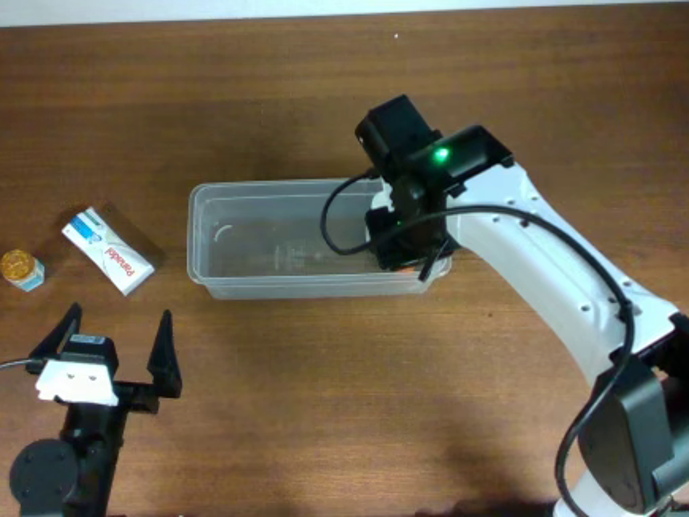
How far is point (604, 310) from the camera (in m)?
0.470
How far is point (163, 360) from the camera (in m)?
0.703
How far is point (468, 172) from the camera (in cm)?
56.2
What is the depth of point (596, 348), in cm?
45.9
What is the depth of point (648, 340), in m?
0.451
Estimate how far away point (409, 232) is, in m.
0.703
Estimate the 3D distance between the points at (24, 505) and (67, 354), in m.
0.201
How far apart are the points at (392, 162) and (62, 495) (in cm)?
39.8
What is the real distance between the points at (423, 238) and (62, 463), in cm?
37.6
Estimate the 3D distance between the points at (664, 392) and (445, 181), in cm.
21.3
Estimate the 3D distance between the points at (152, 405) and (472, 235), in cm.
36.8
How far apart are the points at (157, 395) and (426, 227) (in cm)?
32.5
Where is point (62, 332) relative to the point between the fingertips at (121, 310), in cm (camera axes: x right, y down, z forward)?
-5.2, 2.0, -2.7
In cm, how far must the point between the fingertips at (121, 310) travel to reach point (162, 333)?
6.4
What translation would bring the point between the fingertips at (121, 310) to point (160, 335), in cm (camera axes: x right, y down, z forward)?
4.9, 2.2, -3.5
